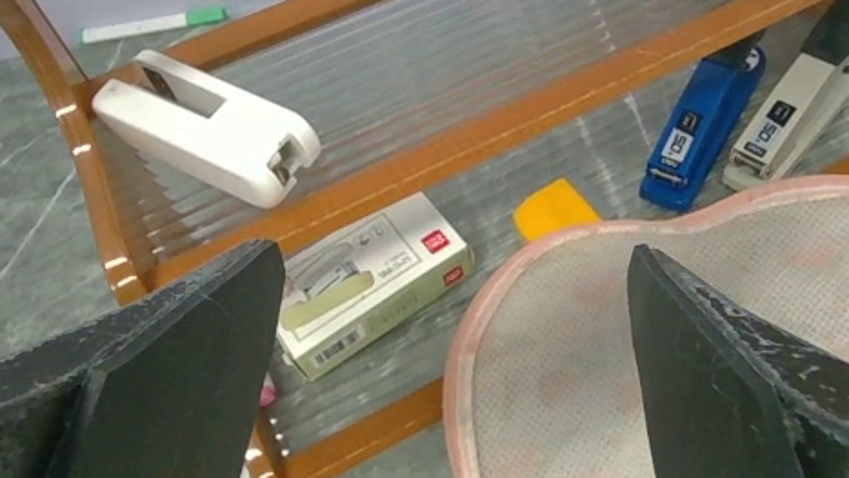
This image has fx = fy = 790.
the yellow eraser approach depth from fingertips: 195 millimeters
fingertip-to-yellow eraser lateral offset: right: 45 millimeters
